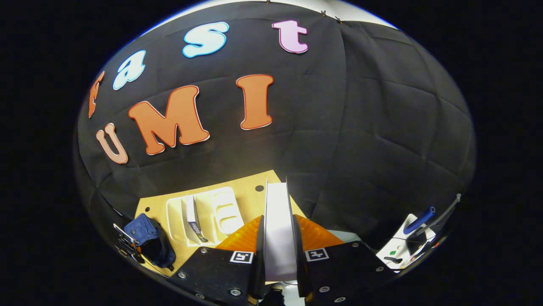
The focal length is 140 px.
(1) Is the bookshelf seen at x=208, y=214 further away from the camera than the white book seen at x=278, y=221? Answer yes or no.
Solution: yes
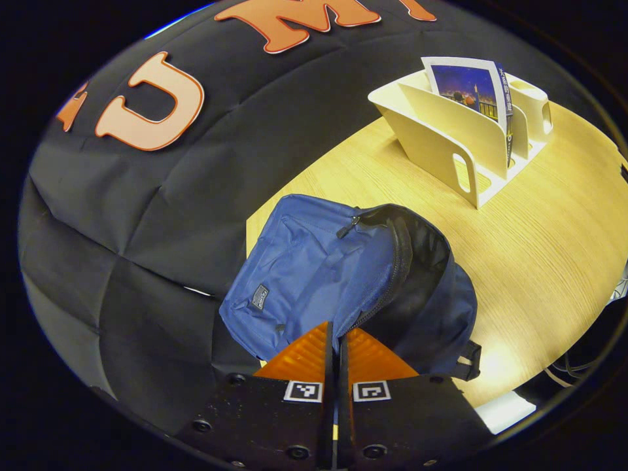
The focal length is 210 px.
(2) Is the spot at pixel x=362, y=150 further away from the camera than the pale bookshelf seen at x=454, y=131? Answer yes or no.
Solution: yes
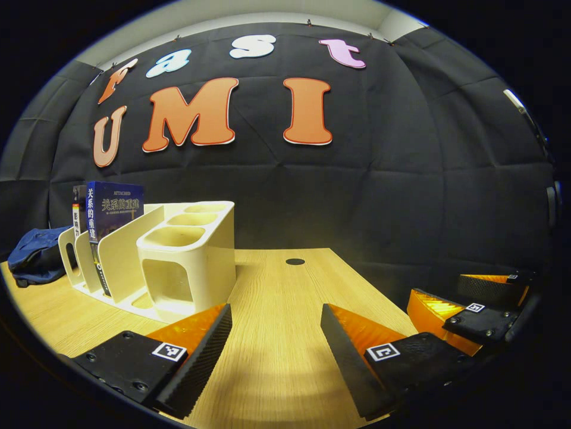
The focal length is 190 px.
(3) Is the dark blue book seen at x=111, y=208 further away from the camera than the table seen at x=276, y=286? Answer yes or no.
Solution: no
